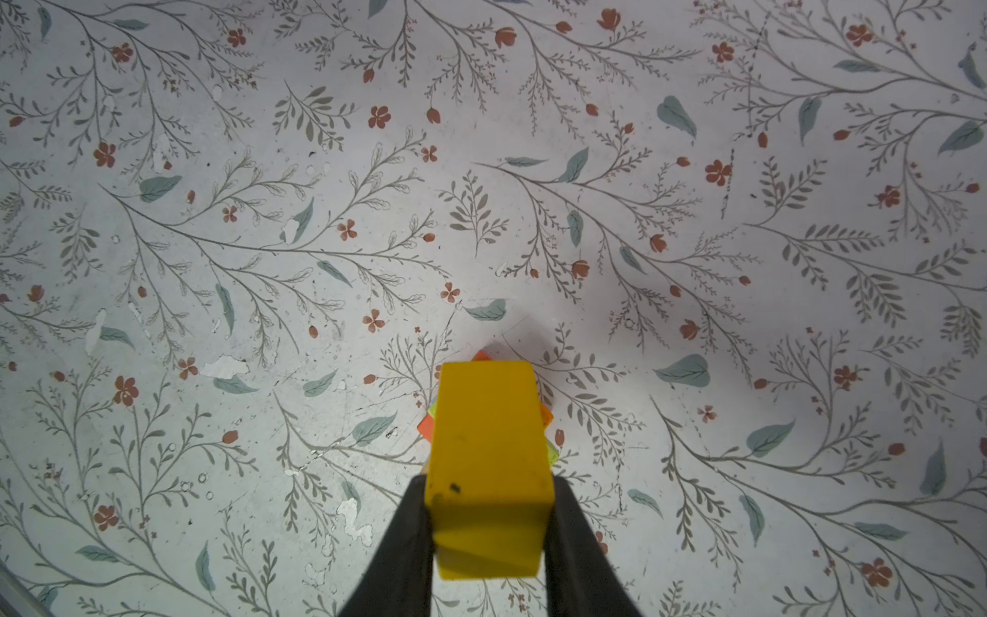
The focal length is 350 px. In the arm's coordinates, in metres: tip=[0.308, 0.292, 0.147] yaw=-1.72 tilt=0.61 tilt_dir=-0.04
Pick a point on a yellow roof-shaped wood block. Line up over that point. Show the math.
Yellow roof-shaped wood block: at (488, 489)
Going straight down, the gripper lands at: (486, 497)
Error right in the picture ~ 0.002 m
Error up in the picture ~ 0.008 m
Picture right, in the arm's axes = (cos(yaw), sin(yaw)) = (cos(-1.72), sin(-1.72)) = (-0.149, -0.989)
Picture up, in the arm's axes = (-sin(yaw), cos(yaw)) = (0.989, -0.149)
Move = error right * picture right + error up * picture up = 0.002 * (-0.149, -0.989) + 0.008 * (0.989, -0.149) = (0.008, -0.003) m
Goal = tip + move = (0.308, 0.292) + (0.008, -0.003) = (0.316, 0.289) m
Distance to move = sqrt(0.008**2 + (-0.003)**2) = 0.009 m
Lined up before moving (within 0.02 m)? 0.009 < 0.02, so yes
